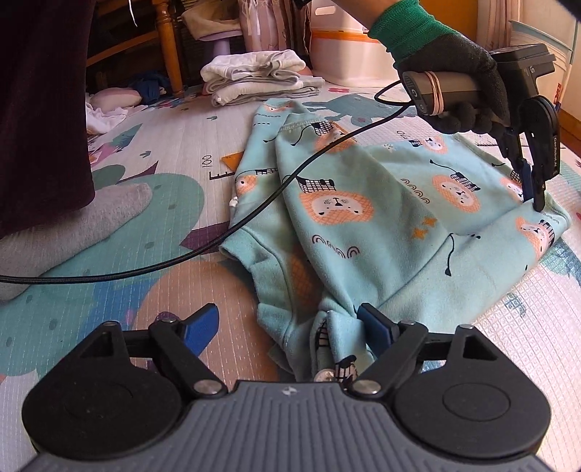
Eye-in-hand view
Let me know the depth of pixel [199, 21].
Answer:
approximately 22.1 inches
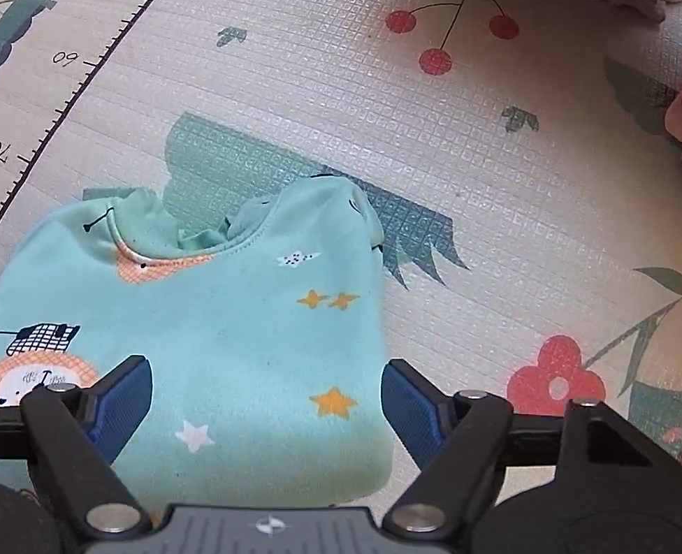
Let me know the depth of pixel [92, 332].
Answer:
approximately 8.8 inches
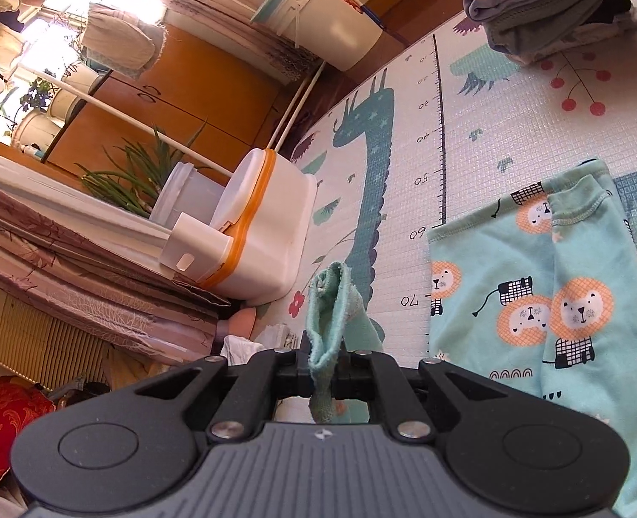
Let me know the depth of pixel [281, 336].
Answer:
approximately 23.2 inches
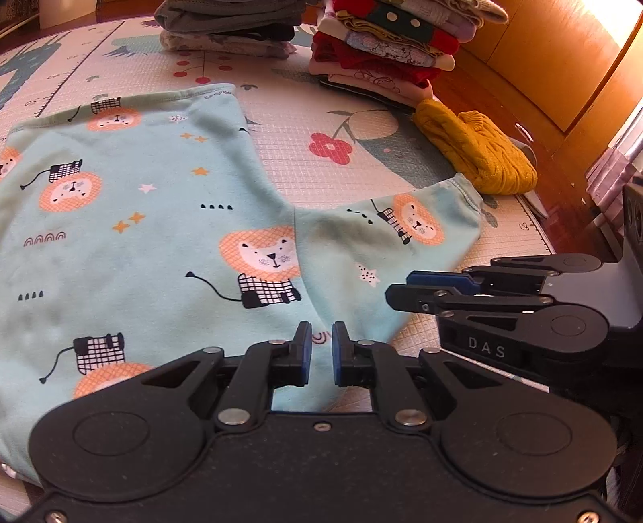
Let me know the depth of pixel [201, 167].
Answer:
approximately 10.1 inches
